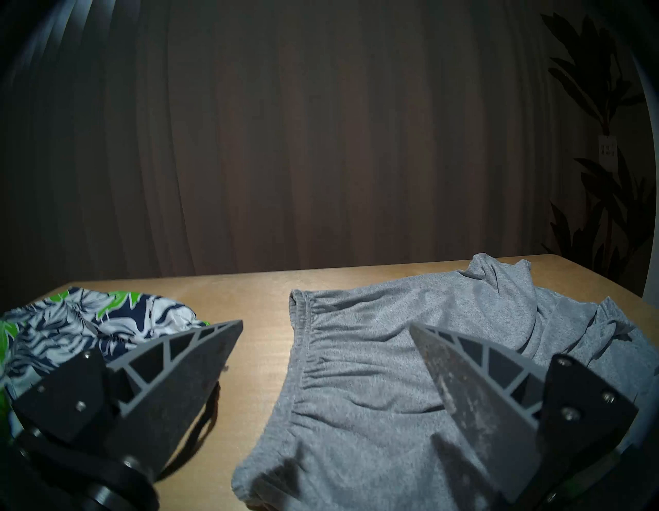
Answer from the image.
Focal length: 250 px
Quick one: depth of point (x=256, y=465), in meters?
0.125

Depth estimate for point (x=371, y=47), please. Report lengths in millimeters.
799

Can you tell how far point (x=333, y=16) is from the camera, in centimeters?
77.9

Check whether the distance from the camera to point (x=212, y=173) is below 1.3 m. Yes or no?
yes

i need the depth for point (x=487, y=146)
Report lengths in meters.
0.867

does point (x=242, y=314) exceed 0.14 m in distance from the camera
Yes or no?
yes

